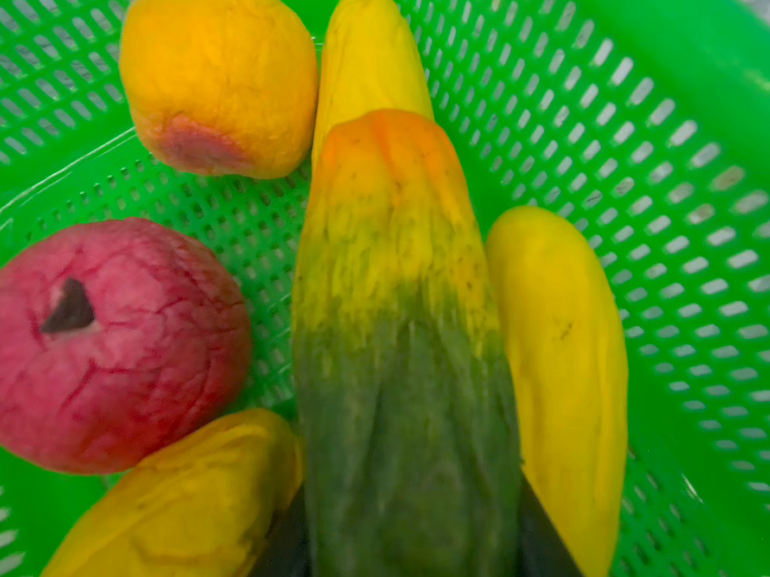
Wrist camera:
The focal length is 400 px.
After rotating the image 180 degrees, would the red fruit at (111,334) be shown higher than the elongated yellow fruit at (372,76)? yes
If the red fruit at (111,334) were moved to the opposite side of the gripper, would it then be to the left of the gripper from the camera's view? no
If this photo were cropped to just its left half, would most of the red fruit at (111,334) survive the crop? yes
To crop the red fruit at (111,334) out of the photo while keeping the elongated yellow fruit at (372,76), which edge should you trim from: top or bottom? bottom
